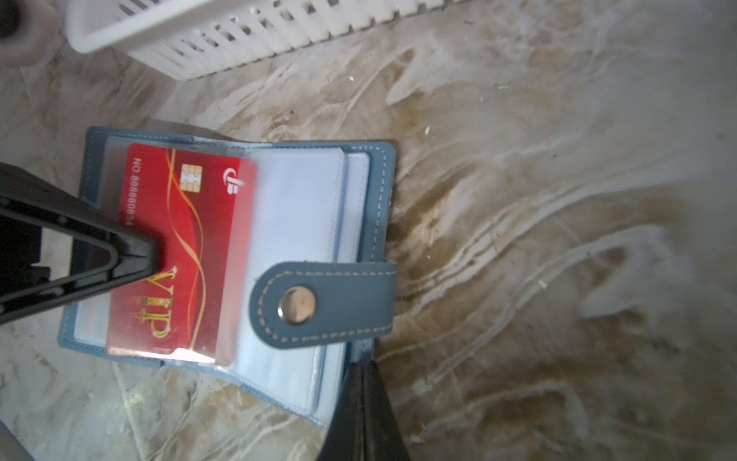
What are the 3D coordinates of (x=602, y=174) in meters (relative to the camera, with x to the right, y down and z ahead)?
(0.072, -0.015, 0.078)

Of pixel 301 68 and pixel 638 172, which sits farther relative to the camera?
pixel 301 68

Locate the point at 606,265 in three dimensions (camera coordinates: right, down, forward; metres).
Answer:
(0.072, 0.010, 0.076)

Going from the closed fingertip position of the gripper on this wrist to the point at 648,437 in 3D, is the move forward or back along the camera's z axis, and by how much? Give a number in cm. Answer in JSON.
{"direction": "back", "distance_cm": 2.4}

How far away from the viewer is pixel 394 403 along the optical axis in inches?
3.70

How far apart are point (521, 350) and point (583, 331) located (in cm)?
1.8

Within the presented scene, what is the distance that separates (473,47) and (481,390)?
0.111m

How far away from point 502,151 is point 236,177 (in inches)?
4.15

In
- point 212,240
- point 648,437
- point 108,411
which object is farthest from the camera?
point 108,411

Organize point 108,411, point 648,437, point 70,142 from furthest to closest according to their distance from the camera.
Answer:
point 70,142
point 108,411
point 648,437

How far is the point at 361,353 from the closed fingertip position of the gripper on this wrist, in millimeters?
8

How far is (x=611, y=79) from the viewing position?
0.257 ft

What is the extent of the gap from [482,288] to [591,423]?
0.045 meters

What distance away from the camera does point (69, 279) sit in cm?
9.9

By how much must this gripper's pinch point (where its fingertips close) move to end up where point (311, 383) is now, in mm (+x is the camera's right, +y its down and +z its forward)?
(-18, 3, 2)

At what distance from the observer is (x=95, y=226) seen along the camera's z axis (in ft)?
0.341

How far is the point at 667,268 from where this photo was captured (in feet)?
0.234

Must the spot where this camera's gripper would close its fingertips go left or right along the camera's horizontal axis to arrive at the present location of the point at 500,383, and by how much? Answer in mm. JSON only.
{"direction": "right", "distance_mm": 45}

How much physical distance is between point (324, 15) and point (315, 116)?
0.115 feet

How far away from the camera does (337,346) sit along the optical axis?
95 millimetres

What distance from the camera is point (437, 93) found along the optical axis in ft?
0.316

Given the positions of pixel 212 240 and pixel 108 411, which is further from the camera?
pixel 108 411

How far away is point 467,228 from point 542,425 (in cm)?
6.0

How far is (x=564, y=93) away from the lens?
8.2 cm

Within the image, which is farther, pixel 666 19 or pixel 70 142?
pixel 70 142

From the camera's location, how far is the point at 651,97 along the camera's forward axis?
7.5 cm

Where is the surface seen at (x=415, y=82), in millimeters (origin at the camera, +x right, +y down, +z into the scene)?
(20, -53, 99)
